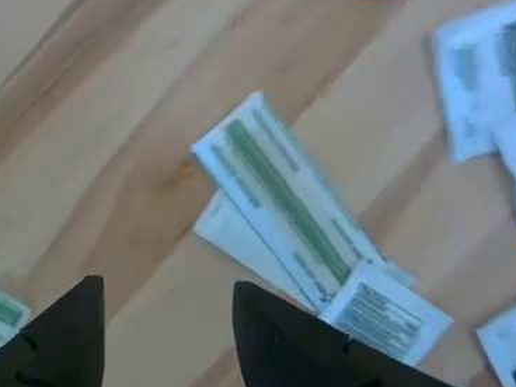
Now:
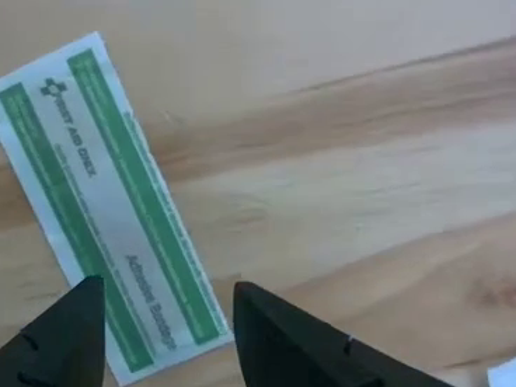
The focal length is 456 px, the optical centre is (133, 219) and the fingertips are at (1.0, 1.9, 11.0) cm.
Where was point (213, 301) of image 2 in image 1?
[3, 296]
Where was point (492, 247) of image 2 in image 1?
[148, 150]
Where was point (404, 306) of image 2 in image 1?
[121, 221]
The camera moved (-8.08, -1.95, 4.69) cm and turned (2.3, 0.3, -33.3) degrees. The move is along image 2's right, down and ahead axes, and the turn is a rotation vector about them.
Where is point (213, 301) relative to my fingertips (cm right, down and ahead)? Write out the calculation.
In image 1: (3, 296)
Lens distortion: small
With the camera's turn undone = (3, 296) rotated by (-2.3, -0.3, 33.3) degrees = (-26, 229)
Shift in x = -26 - 213 = -239 px
Pixels from centre = -26 - 133 = -159 px
Depth = (focal length * move right - pixels from centre * move ahead) / shift = (456 * (-8.08) - (-159) * 4.69) / (-239) = (-3684.48 - (-745.71)) / (-239) = -2938.77 / (-239) = 12.3 cm
Right of the camera = (x - centre x) * depth / focal length = (213 - 133) * 12.3 / 456 = 2.2 cm
Down from the camera = (y - centre y) * depth / focal length = (301 - 219) * 12.3 / 456 = 2.2 cm
From the fingertips = (right, down, depth) - fingertips = (2.2, 2.2, 12.3) - (1.0, 1.9, 11.0) = (1.2, 0.3, 1.3) cm
Between the fingers? maybe
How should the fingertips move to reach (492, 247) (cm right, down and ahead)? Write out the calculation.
In image 1: (148, 150)
Lens distortion: small
With the camera's turn undone = (148, 150) rotated by (-2.3, -0.3, 33.3) degrees = (176, 186)
Shift in x = 176 - 492 = -316 px
Pixels from centre = 176 - 133 = 43 px
Depth = (focal length * move right - pixels from centre * move ahead) / shift = (456 * (-8.08) - 43 * 4.69) / (-316) = (-3684.48 - 201.67) / (-316) = -3886.15 / (-316) = 12.3 cm
Right of the camera: about 9.9 cm
Down from the camera: about 0.8 cm
From the fingertips = (right, down, depth) - fingertips = (9.9, 0.8, 12.3) - (1.0, 1.9, 11.0) = (8.9, -1.1, 1.3) cm
Between the fingers? no
